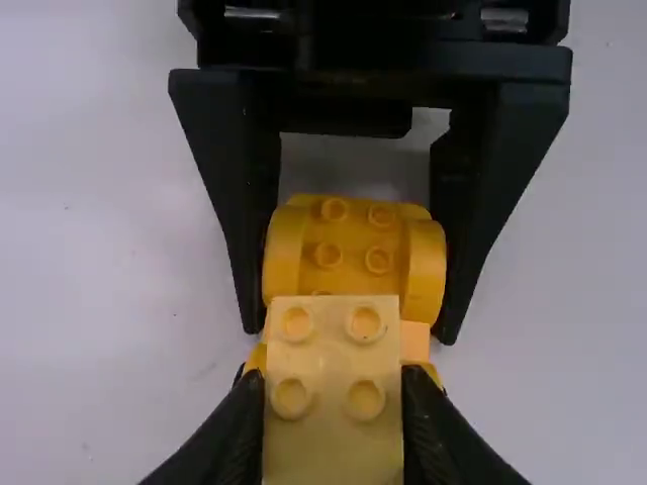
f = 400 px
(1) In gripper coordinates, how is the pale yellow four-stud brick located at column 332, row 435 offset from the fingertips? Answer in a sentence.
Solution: Expressed in the hand's own frame, the displacement to the pale yellow four-stud brick located at column 332, row 435 is 0.001 m left, 0.001 m down and 0.012 m back.
